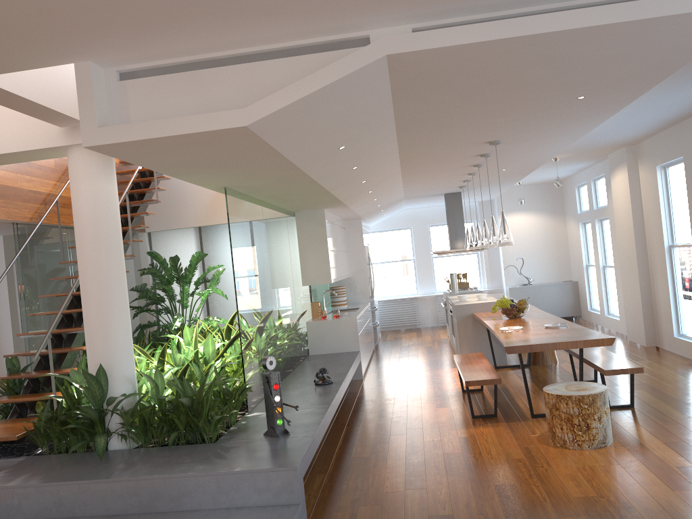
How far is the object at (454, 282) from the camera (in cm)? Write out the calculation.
Endpoints: (454, 273), (454, 294)
Real span ≈ 35.9 cm
Span in the image = 294 - 273 = 21 px
Focal length ≈ 600 px
Distance from the camera = focal length × real span / span in the image = 600 × 35.9 / 21 = 1025.7 cm
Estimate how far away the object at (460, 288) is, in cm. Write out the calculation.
Endpoints: (449, 287), (469, 285)
Real span ≈ 35.7 cm
Span in the image = √((469 - 449)² + (287 - 285)²) = 20 px
Distance from the camera = focal length × real span / span in the image = 600 × 35.7 / 20 = 1071.0 cm
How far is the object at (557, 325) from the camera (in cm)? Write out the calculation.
Endpoints: (544, 325), (568, 325)
Real span ≈ 23.5 cm
Span in the image = 568 - 544 = 24 px
Distance from the camera = focal length × real span / span in the image = 600 × 23.5 / 24 = 587.5 cm
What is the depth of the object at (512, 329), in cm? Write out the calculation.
Endpoints: (499, 329), (523, 327)
Real span ≈ 23.2 cm
Span in the image = √((523 - 499)² + (329 - 327)²) = 24 px
Distance from the camera = focal length × real span / span in the image = 600 × 23.2 / 24 = 580.0 cm
